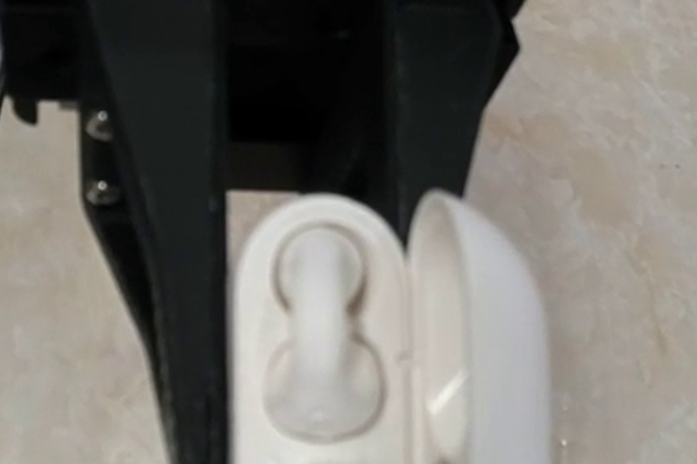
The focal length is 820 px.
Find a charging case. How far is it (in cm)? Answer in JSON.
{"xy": [452, 451], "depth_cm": 9.5}
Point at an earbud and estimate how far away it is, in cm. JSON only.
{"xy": [323, 387], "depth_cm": 9.9}
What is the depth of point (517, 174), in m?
0.455
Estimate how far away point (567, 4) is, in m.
0.532
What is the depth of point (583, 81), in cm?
50.3
